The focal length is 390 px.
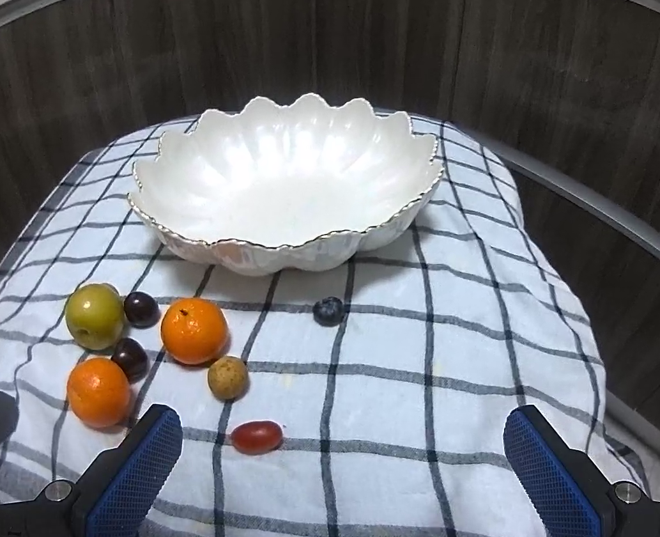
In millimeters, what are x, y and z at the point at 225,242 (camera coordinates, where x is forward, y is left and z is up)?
(239, 65, 16)

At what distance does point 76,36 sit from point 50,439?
2.059 feet

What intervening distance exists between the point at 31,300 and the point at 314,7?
0.81m

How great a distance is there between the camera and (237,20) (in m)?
0.67

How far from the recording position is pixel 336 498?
185 mm

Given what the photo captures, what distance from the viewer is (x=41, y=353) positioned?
0.820ft

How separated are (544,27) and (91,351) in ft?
2.20

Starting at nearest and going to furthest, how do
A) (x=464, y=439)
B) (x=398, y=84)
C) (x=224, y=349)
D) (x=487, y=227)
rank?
(x=464, y=439), (x=224, y=349), (x=487, y=227), (x=398, y=84)

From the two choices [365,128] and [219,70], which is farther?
[219,70]

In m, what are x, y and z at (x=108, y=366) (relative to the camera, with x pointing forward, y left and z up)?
(0.211, 0.138, -0.059)

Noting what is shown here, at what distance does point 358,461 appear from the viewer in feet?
0.66

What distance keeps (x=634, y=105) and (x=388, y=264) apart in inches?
17.18

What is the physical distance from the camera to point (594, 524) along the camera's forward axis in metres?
0.05

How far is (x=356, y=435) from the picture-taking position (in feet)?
0.70

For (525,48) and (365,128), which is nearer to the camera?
(365,128)

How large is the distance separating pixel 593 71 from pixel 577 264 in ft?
1.07

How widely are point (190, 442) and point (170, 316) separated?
0.270 ft

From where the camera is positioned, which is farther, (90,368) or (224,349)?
(224,349)

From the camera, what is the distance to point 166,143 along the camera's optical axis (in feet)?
1.23

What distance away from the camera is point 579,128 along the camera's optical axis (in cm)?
47.6

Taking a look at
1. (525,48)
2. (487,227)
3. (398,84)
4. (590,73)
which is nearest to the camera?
(487,227)

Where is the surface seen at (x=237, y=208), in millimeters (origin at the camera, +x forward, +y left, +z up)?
(383, 92, 61)

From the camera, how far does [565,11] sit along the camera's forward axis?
0.39 m
